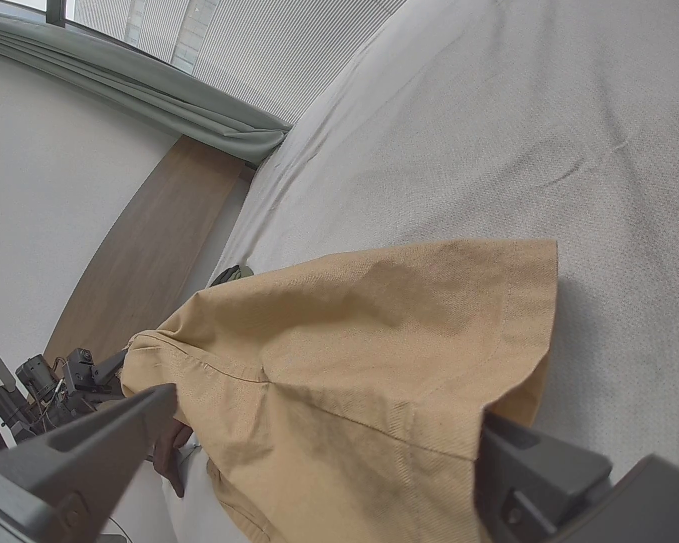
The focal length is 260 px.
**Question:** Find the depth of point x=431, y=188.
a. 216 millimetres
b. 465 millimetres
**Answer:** a.

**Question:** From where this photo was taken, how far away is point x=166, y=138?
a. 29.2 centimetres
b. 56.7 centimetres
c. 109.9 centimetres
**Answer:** c.

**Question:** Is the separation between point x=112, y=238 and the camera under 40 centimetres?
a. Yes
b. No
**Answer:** b.

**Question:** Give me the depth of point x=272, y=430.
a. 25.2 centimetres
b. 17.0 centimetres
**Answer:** b.

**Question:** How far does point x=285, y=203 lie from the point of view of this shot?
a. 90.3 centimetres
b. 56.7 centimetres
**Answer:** b.

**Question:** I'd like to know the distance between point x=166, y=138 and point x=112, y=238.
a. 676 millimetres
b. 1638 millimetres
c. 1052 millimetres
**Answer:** a.

